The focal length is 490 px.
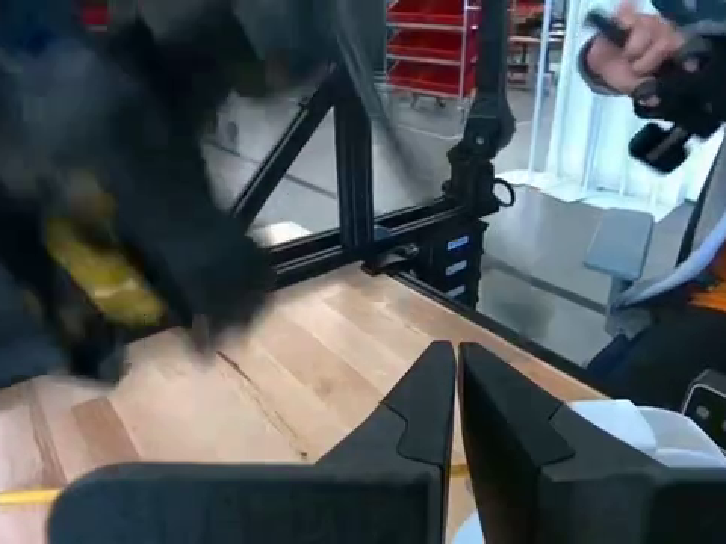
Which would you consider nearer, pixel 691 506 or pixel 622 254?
pixel 691 506

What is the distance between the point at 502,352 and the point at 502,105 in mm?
409

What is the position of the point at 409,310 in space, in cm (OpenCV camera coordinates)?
(5.2, 4.3, 54.0)

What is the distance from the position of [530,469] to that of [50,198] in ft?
0.444

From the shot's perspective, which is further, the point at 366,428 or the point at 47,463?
the point at 47,463

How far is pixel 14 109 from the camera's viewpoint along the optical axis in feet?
0.396

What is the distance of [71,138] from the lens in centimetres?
13.2

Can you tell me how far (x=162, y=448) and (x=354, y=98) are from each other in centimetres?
39.3

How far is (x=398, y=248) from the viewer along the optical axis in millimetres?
661

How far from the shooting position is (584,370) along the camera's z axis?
1.432 ft

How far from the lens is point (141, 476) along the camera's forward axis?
1.43 inches

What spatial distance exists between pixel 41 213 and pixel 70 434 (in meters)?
0.315

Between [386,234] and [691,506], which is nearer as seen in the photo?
[691,506]

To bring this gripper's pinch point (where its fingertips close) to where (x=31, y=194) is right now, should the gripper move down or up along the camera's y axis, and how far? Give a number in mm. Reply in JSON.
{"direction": "up", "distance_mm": 40}

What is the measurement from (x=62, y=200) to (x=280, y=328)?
1.243 feet

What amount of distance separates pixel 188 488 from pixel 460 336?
47.3cm

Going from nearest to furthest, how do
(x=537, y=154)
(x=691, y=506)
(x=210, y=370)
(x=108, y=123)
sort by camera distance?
(x=691, y=506)
(x=108, y=123)
(x=210, y=370)
(x=537, y=154)

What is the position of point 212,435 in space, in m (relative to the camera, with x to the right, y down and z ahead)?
(-0.113, 0.124, 0.382)

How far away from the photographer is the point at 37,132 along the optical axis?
0.127m

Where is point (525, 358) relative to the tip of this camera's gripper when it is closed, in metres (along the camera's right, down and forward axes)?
(0.135, 0.063, 0.348)

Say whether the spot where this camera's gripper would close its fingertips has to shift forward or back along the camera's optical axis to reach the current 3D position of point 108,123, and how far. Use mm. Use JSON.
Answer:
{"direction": "forward", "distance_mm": 28}

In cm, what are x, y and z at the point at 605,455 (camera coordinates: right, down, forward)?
(2.9, 2.2, 5.6)

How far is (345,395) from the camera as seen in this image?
0.418 m

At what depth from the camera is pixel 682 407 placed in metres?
0.348

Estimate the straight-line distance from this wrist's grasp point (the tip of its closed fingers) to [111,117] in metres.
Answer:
0.110

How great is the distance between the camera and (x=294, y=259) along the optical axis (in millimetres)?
607

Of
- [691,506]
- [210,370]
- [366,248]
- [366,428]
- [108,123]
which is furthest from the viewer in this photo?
[366,248]
